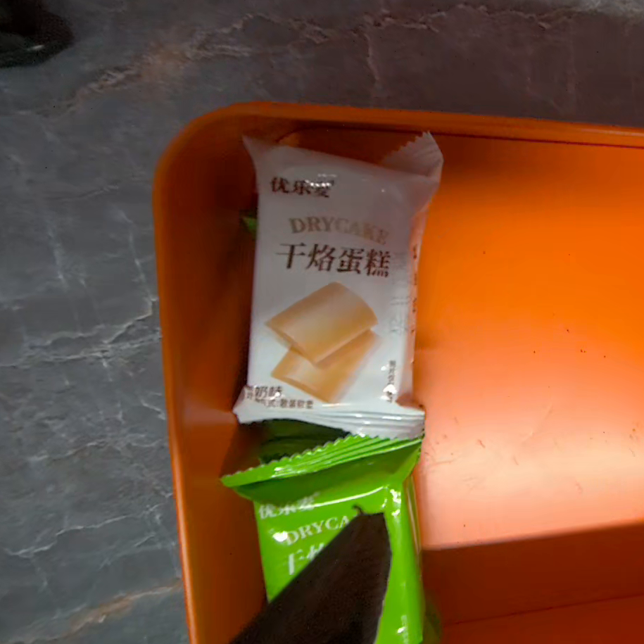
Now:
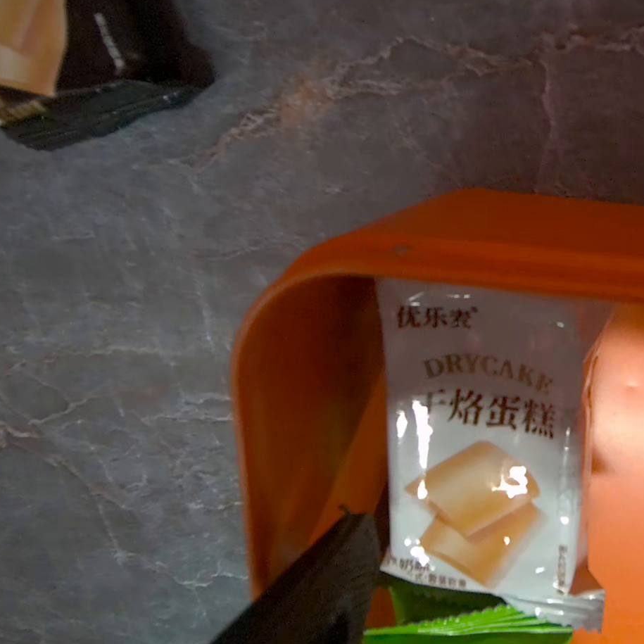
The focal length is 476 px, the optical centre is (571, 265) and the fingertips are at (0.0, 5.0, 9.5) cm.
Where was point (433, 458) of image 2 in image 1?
[291, 298]
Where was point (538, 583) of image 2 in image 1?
[374, 398]
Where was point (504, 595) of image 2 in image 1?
[349, 418]
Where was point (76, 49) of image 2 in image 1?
out of view
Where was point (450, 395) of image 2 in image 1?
[309, 248]
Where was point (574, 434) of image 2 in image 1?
[404, 273]
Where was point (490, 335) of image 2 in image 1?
[343, 203]
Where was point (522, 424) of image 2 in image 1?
[365, 268]
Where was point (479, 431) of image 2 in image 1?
[331, 275]
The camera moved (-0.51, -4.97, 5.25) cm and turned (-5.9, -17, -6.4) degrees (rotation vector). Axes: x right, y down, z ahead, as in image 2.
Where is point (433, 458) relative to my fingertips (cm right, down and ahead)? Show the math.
In image 1: (291, 298)
Lens distortion: small
With the camera's turn undone = (291, 298) rotated by (5.9, 17, 6.4) degrees = (458, 227)
Disparity in y = 227 - 458 = -231 px
Pixels from centre = 227 - 265 = -38 px
Depth = (focal length * move down - pixels from centre * move ahead) / disparity = (476 * (-4.97) - (-38) * 5.25) / (-231) = (-2365.72 - (-199.5)) / (-231) = -2166.22 / (-231) = 9.4 cm
Right of the camera ~ -2.7 cm
Down from the camera ~ 3.6 cm
From the fingertips = (right, down, depth) - fingertips = (-2.7, 3.6, 9.4) - (0.0, 5.0, 9.5) = (-2.7, -1.4, -0.1) cm
Would the fingertips close on that exact spot? maybe
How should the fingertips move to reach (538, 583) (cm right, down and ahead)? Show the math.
In image 1: (374, 398)
Lens distortion: small
With the camera's turn undone = (374, 398) rotated by (5.9, 17, 6.4) degrees = (518, 325)
Disparity in y = 325 - 583 = -258 px
Pixels from centre = 325 - 265 = 60 px
Depth = (focal length * move down - pixels from centre * move ahead) / disparity = (476 * (-4.97) - 60 * 5.25) / (-258) = (-2365.72 - 315) / (-258) = -2680.72 / (-258) = 10.4 cm
Right of the camera ~ -0.7 cm
Down from the camera ~ 6.5 cm
From the fingertips = (right, down, depth) - fingertips = (-0.7, 6.5, 10.4) - (0.0, 5.0, 9.5) = (-0.7, 1.5, 0.9) cm
Would the fingertips close on that exact spot? maybe
